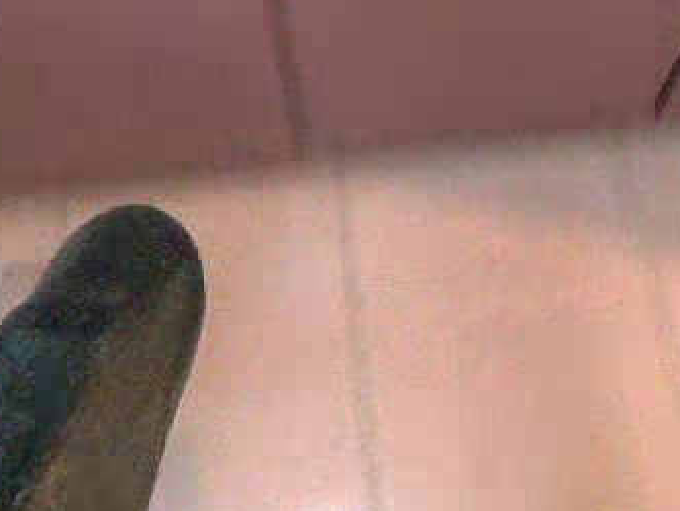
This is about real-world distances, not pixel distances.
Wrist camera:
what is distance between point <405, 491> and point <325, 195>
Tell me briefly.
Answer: Around 12.6 inches.
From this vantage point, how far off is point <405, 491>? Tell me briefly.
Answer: Around 30.6 inches.
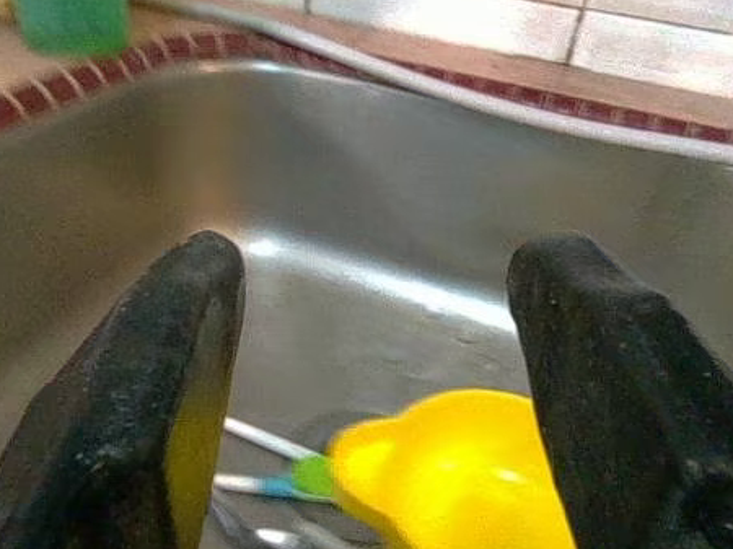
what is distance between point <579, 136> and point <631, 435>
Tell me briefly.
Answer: Around 12.2 inches.
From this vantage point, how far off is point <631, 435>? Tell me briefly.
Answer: Around 2.7 inches.
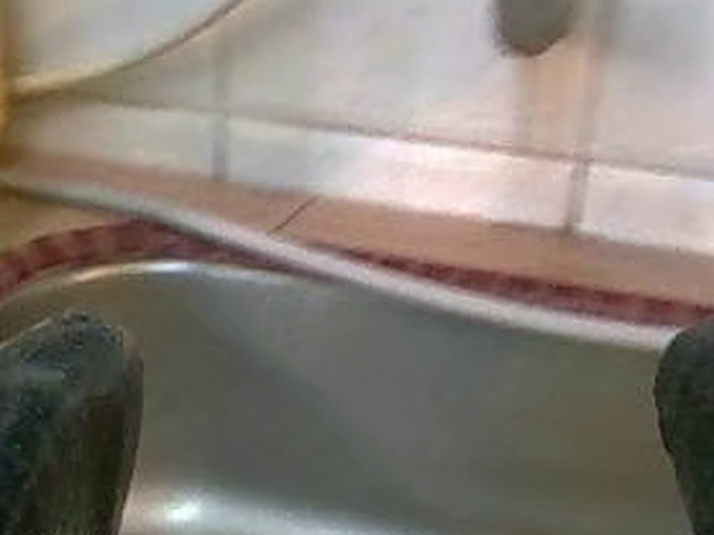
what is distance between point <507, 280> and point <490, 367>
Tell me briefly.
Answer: Around 1.5 inches.
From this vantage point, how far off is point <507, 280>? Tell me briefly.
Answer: Around 17.8 inches.
